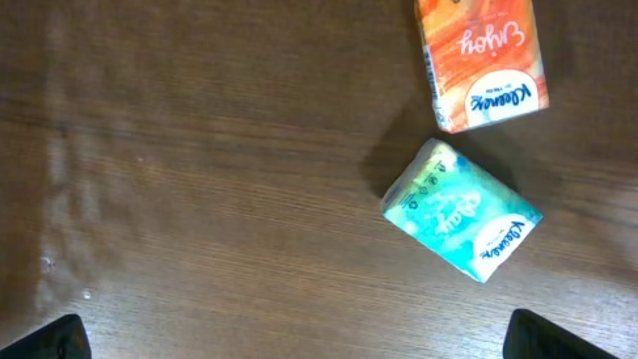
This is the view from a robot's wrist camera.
Looking through the camera, point (51, 224) is about 11.0 inches away.
Looking through the camera, point (135, 121) is about 10.3 inches away.
Looking through the camera, point (404, 193) is about 9.5 inches away.
Looking through the camera, point (294, 144) is about 10.3 inches away.
